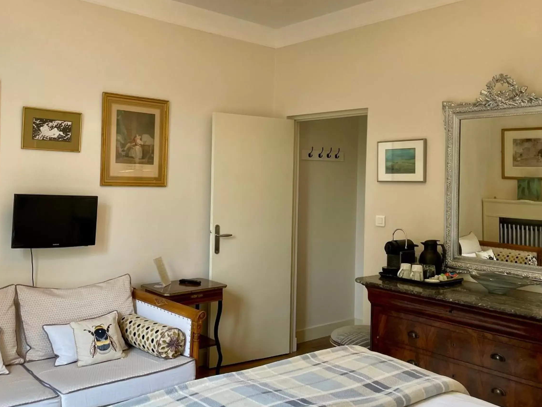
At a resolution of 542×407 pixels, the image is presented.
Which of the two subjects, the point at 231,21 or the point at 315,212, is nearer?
the point at 231,21

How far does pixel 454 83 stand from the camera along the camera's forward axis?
11.9ft

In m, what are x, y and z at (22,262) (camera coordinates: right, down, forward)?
(-1.62, 0.39, 3.36)

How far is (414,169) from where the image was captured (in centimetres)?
382

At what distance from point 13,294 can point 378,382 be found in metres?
2.27

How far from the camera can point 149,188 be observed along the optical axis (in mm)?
3997

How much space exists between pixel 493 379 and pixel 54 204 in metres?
2.81

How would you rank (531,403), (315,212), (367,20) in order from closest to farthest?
(531,403)
(367,20)
(315,212)

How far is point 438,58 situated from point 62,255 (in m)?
2.93

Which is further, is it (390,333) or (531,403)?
(390,333)

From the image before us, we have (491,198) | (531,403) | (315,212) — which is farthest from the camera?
(315,212)

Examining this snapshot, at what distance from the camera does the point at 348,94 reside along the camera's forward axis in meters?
4.29

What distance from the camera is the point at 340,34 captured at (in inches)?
171

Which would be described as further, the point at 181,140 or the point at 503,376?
the point at 181,140

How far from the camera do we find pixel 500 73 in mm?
3400

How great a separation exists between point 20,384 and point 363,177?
13.0ft

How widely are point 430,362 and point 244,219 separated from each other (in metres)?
1.87

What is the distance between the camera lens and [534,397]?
9.17 ft

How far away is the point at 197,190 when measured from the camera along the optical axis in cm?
431

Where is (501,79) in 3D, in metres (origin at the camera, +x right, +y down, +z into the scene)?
(1.43, -0.77, 3.33)

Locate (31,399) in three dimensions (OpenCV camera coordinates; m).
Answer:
(-1.19, 0.97, 2.57)

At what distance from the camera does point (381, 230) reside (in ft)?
13.4

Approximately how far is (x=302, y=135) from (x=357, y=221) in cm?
121
